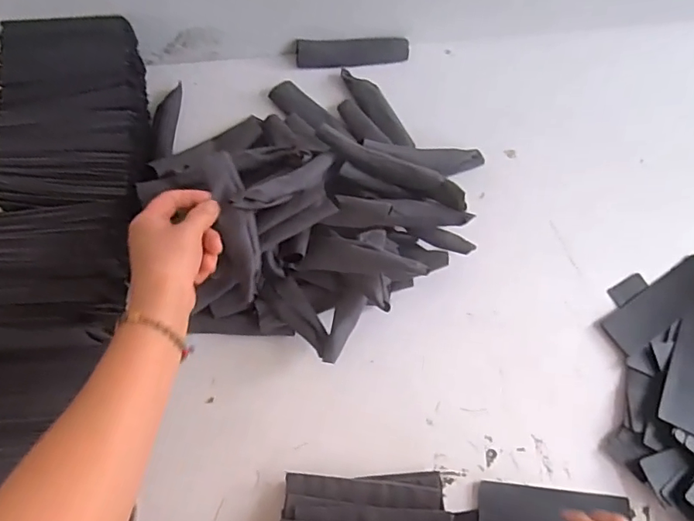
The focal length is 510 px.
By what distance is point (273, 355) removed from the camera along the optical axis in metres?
0.582

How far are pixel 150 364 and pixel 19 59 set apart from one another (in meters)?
0.482

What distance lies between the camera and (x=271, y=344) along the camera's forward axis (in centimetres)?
58.6

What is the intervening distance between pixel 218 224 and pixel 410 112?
324 millimetres

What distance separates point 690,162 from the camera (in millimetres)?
633

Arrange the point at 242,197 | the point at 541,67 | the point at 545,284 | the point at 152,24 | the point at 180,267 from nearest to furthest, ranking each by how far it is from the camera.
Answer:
the point at 180,267 < the point at 242,197 < the point at 545,284 < the point at 541,67 < the point at 152,24

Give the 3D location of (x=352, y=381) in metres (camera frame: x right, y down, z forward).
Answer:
(0.006, 0.133, 0.566)

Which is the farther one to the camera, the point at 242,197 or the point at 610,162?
the point at 610,162

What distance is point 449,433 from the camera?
0.547m

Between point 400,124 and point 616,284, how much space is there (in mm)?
329

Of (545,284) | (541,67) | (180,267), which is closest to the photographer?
(180,267)

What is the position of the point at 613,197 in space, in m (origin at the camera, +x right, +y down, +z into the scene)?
(0.327, -0.078, 0.627)

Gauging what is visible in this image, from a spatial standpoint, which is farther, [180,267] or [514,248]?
[514,248]

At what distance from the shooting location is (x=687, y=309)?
57.3 centimetres

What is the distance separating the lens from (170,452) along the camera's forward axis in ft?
1.803

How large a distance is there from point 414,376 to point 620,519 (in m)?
0.225

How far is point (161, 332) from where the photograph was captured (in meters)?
0.389

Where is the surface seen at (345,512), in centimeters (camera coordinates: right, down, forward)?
(-0.2, 23.9, 48.5)

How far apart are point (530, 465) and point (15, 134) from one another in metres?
0.682

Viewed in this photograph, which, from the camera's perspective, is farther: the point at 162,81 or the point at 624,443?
the point at 162,81

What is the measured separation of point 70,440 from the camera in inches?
12.97

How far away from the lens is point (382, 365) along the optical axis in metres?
0.573

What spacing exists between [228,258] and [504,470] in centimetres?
36.0
